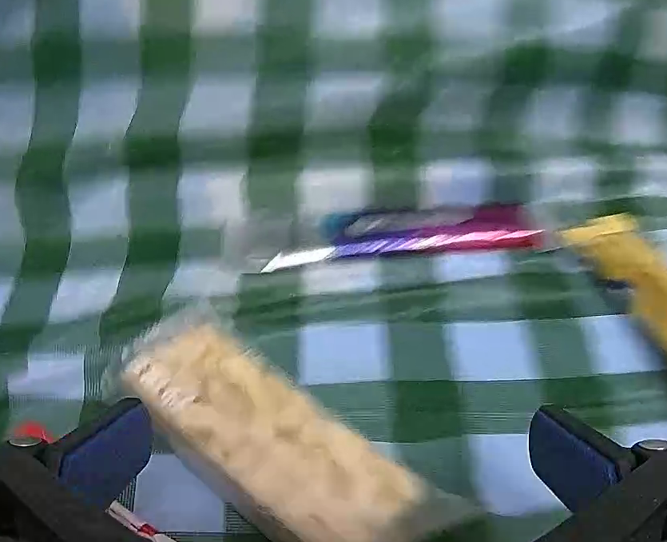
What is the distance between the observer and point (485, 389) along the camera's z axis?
0.680 ft

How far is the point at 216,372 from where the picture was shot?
0.623 feet

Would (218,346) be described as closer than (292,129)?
Yes

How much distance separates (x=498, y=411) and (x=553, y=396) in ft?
0.071

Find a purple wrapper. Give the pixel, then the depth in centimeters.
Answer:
(411, 231), 26.4 centimeters

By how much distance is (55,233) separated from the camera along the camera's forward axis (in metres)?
0.277

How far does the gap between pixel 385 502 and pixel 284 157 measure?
174 mm

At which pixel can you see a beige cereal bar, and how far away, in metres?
(267,443), 0.169 metres

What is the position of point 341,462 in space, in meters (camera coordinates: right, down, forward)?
(0.002, 0.055, 0.165)

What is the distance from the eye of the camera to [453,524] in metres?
0.167

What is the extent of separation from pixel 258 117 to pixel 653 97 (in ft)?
0.709

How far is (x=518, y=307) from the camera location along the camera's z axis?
0.235 metres

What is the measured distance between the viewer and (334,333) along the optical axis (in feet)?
0.752

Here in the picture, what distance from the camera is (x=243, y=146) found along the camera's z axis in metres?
0.278

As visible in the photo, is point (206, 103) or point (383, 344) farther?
point (206, 103)

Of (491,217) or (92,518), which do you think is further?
(491,217)

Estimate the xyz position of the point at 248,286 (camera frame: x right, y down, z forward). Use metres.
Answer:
(-0.036, 0.007, 0.249)

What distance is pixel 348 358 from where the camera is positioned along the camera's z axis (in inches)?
8.67

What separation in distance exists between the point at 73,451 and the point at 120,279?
171 mm
